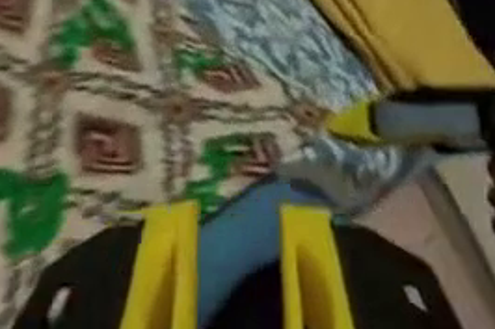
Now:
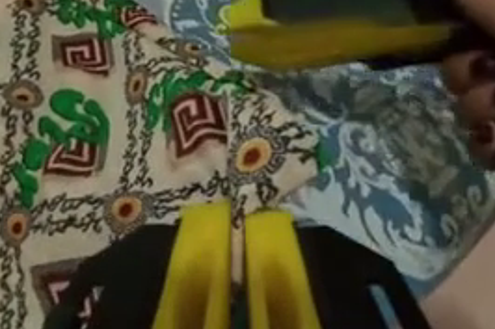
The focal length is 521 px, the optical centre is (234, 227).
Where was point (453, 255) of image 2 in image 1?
[366, 197]
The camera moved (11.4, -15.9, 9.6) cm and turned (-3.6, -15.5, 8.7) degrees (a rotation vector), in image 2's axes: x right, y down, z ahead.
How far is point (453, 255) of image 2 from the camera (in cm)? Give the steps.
Match in image 1: (366, 197)
Lens distortion: too large to triangulate
Estimated depth ≈ 55.4 cm
